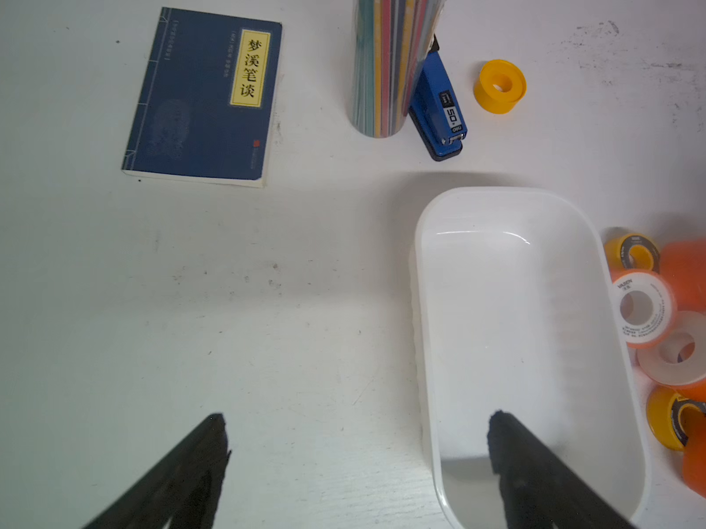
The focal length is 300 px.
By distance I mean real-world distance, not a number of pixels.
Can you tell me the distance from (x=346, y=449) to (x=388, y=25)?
12.28 inches

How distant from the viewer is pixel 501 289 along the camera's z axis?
28.9 cm

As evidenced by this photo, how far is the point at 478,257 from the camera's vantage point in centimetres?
29.4

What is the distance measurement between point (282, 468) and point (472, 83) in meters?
0.424

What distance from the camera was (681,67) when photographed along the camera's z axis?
37.8 centimetres

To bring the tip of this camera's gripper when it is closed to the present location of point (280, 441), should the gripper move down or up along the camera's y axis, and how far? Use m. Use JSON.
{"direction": "down", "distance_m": 0.089}

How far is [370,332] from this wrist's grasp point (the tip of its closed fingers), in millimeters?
180

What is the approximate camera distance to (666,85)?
14.52 inches

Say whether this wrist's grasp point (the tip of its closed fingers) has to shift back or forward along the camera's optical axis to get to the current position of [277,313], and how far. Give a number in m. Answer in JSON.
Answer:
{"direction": "forward", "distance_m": 0.178}

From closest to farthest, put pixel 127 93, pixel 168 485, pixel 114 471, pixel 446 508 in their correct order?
pixel 168 485
pixel 446 508
pixel 114 471
pixel 127 93

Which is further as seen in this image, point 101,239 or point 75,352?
point 101,239

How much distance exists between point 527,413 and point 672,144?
36.9 centimetres

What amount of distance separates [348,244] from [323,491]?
0.199 m

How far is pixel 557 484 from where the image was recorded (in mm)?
63

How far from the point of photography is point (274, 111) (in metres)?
0.319

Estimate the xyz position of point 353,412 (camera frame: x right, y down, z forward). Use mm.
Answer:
(2, 121, 260)

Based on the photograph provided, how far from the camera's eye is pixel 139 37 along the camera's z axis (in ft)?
1.072

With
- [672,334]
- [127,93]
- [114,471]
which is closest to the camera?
[114,471]

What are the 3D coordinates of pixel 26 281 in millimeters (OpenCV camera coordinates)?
(-276, 13, 267)

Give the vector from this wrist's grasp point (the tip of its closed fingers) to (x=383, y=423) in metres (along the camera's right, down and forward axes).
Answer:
(0.022, 0.080, 0.163)

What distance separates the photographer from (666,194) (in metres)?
0.331

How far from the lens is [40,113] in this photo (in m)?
0.300

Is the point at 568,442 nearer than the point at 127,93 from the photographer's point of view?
Yes

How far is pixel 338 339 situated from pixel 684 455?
1.076 ft

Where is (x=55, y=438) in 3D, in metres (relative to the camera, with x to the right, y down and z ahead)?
(-0.229, 0.126, 0.243)

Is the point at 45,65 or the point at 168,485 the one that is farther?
the point at 45,65
